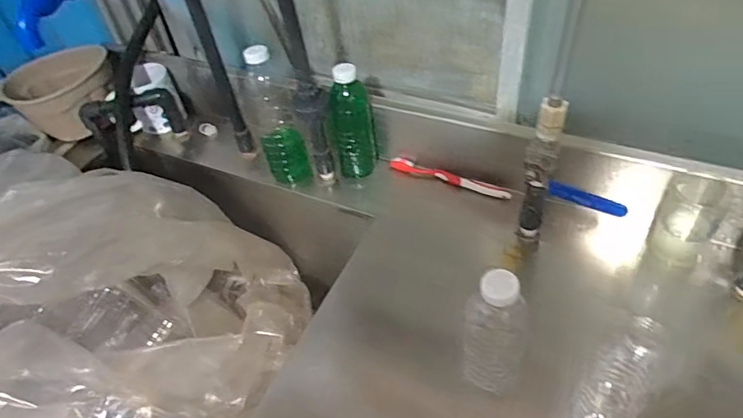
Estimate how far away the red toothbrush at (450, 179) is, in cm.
76.5
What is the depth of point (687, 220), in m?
0.59
